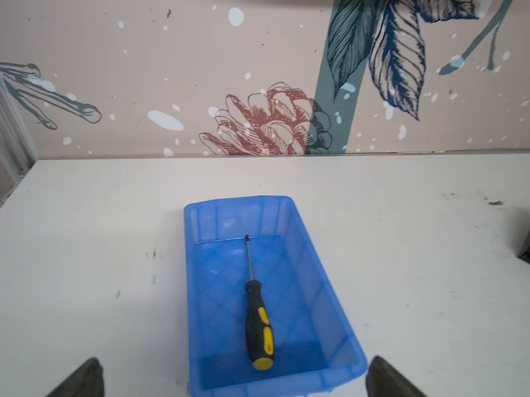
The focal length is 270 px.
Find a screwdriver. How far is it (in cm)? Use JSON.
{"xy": [259, 338], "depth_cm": 23.9}
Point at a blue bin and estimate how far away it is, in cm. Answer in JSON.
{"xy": [320, 359], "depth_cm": 25.3}
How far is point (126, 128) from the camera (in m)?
0.500
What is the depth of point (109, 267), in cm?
32.4
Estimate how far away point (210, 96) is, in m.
0.480
